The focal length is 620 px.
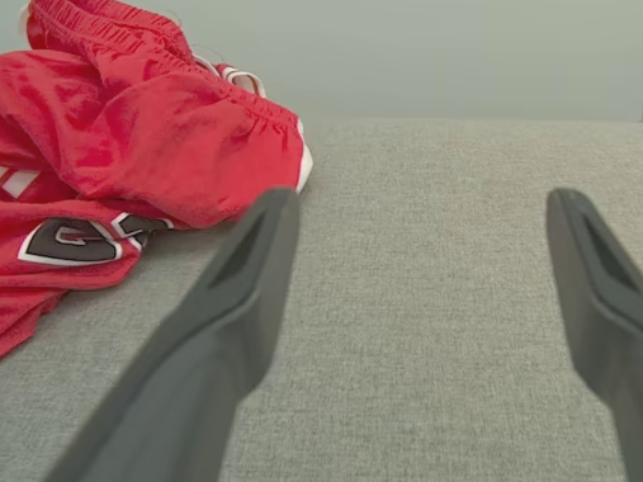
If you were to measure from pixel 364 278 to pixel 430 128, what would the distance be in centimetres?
18.9

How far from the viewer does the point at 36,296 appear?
287 millimetres

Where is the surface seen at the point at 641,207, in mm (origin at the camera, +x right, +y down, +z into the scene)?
(182, -18, 335)

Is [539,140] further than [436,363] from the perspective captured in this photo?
Yes

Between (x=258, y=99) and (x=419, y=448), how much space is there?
0.727ft

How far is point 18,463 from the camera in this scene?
242 mm

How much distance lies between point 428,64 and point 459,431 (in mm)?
581

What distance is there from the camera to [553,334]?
0.866ft

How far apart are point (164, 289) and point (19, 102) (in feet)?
0.376

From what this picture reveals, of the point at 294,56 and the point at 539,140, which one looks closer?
the point at 539,140

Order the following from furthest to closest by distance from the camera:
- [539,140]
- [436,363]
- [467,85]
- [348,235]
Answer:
[467,85] → [539,140] → [348,235] → [436,363]

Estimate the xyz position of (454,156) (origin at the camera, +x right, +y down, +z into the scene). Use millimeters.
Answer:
(88, -56, 401)

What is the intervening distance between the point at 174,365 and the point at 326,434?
0.174 metres

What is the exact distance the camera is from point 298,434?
0.239m

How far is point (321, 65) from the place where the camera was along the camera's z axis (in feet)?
2.464

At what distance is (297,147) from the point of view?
1.174 feet

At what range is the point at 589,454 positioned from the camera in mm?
219

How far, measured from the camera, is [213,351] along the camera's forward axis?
0.254 feet

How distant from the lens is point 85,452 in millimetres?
66

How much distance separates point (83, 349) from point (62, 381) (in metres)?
0.016

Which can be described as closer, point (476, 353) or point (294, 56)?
point (476, 353)

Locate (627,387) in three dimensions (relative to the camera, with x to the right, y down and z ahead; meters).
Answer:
(0.037, 0.018, 0.073)

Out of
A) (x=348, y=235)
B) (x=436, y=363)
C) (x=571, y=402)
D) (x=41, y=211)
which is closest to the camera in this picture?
(x=571, y=402)
